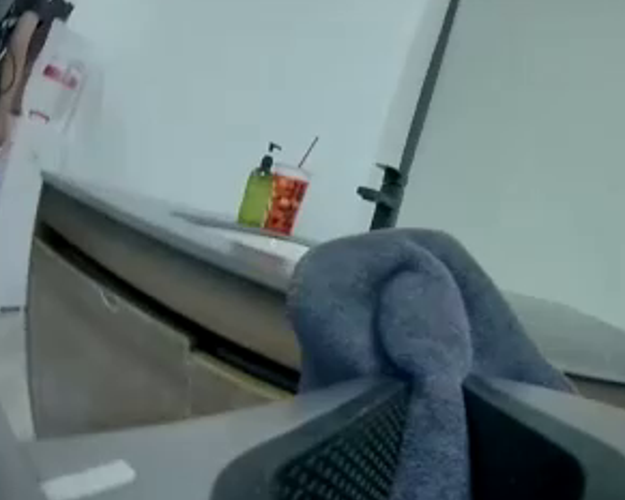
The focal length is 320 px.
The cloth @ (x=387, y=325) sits 0.112 meters from the camera.
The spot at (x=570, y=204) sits 0.699 meters from the camera.
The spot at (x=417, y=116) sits 0.940 meters from the camera.
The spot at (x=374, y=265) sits 0.120 meters from the camera.
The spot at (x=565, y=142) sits 0.702 meters from the camera.
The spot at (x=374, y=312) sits 0.117 meters from the camera.
